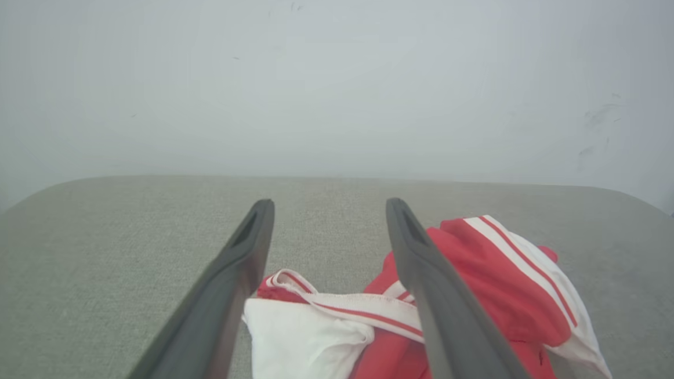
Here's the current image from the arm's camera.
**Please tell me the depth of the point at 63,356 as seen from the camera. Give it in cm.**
It's 20.0 cm away.

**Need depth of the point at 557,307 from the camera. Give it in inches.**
Depth: 7.1 in.

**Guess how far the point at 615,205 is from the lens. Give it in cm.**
Somewhere near 48.3 cm.

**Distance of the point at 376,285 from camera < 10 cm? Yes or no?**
no

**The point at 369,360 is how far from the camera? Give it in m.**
0.193 m, roughly.

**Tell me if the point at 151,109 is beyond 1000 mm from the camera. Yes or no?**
no

